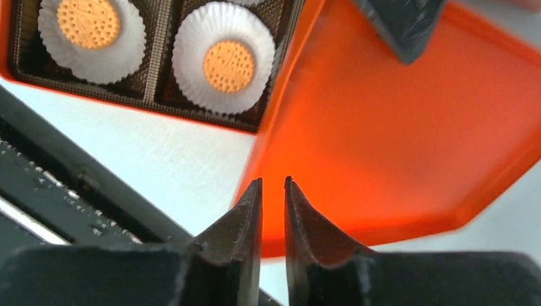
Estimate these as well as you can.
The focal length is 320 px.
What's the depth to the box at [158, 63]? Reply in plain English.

It's roughly 0.259 m from the lens.

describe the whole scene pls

Two black gripper fingers point up from the bottom edge, over a white surface and an empty-looking part of an orange-red tray. At the upper left, a dark divided tray with an orange-red edge around it holds round golden biscuits in white paper cups. A blurry dark object pokes in at the top right, and a dark strip with a metallic-looking rail crosses the lower left.

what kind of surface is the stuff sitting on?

A plain white surface, with a dark strip along the lower left.

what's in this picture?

A wrist-camera view of a dark gripper above an orange-red tray, next to a dark compartmented tray holding round biscuits in white paper cups.

